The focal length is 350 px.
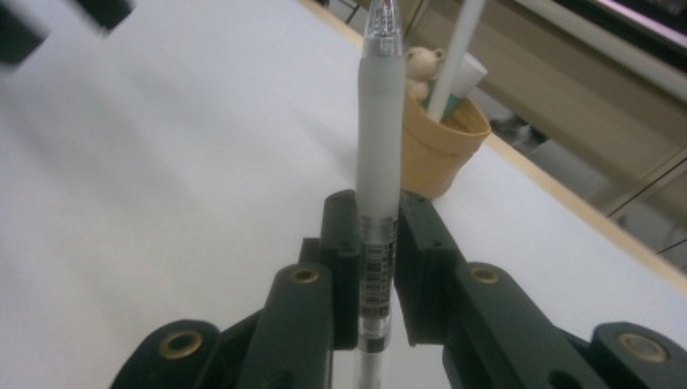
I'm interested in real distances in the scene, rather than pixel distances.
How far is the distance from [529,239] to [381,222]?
0.939 feet

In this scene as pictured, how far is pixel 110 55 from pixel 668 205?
5.979 ft

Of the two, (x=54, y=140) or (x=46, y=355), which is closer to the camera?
(x=46, y=355)

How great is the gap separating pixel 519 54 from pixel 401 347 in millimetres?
1592

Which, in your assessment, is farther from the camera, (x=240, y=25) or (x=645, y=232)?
(x=645, y=232)

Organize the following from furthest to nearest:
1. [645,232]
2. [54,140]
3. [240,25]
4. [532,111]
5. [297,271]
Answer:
1. [645,232]
2. [532,111]
3. [240,25]
4. [54,140]
5. [297,271]

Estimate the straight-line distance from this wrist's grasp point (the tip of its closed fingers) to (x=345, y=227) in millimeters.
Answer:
32

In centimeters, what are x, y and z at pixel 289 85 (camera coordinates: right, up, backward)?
(-5.4, 11.2, -35.6)

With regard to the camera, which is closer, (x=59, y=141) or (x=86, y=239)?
(x=86, y=239)

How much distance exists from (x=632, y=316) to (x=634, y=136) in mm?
1376

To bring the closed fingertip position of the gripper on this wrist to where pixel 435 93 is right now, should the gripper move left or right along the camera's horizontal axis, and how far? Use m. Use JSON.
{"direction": "right", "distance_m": 0.060}

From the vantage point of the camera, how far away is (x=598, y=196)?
165.7 cm

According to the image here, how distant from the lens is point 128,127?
0.796 feet

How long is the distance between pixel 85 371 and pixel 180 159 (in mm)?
136

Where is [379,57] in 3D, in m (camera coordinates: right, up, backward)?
(0.008, 0.029, -0.074)

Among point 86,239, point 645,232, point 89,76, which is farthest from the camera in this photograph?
point 645,232

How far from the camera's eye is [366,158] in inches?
3.31

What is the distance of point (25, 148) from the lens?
203mm

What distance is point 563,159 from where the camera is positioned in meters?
2.110

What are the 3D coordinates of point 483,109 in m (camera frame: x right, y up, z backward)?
(0.933, 0.571, -2.310)

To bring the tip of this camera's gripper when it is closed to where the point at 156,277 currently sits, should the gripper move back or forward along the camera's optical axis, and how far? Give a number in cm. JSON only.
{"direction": "forward", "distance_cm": 6.8}

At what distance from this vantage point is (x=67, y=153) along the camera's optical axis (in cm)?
21.1

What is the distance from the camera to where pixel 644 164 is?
1343 mm

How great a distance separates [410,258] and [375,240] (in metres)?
0.010

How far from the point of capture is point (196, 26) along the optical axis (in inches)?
14.51

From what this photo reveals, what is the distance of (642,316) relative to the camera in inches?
11.84

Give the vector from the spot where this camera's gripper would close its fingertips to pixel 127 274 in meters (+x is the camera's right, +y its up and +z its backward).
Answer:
(-0.117, -0.031, -0.063)
